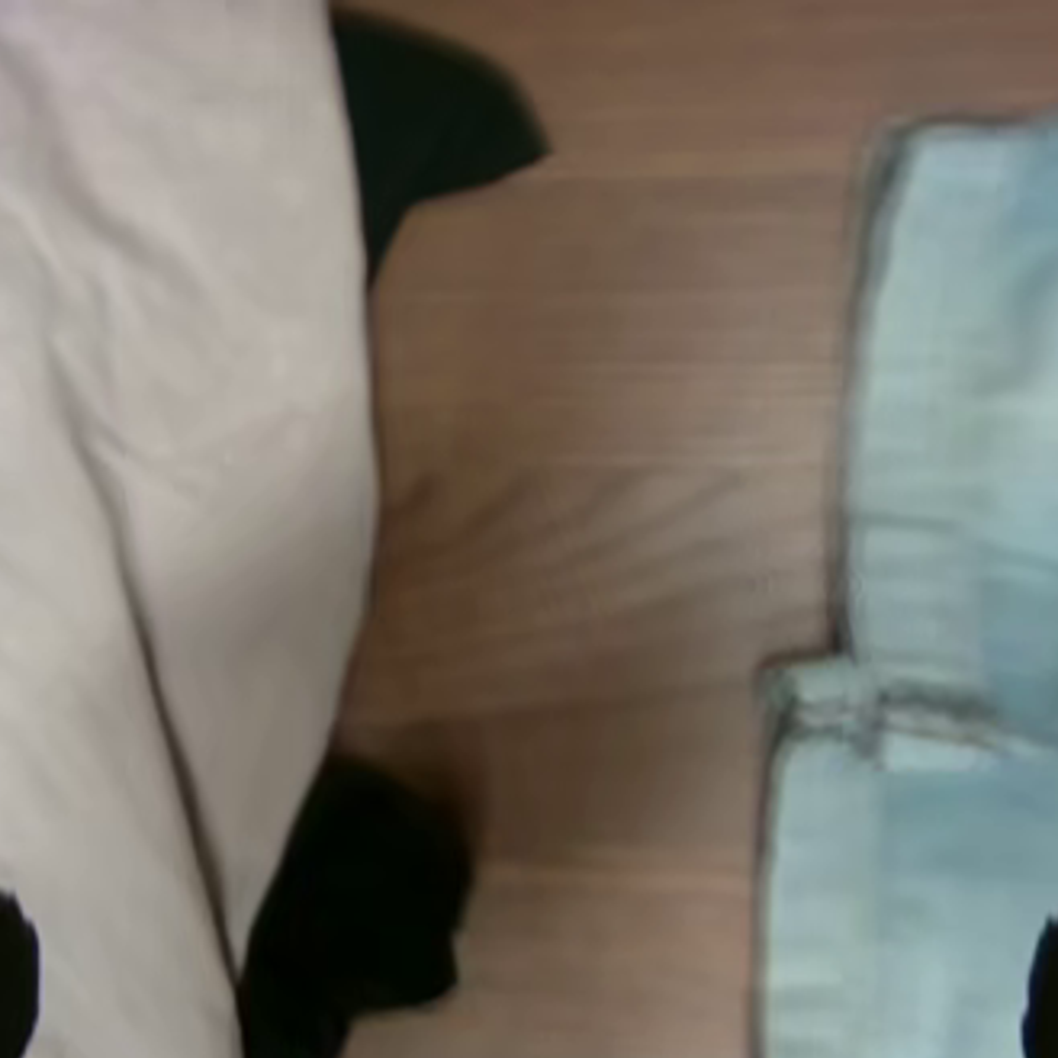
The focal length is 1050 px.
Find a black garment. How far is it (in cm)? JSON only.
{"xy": [445, 130], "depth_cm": 31.6}
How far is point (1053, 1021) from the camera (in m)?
0.092
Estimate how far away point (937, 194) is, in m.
0.313
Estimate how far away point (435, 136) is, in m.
0.315
